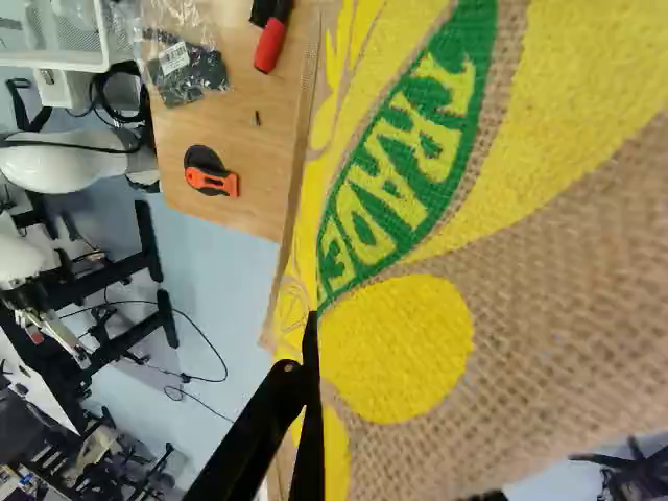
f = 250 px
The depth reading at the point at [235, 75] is 15 inches.
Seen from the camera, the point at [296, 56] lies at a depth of 14 inches.
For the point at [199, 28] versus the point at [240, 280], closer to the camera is the point at [199, 28].
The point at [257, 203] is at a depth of 19 inches.
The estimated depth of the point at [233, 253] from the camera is 57 inches.
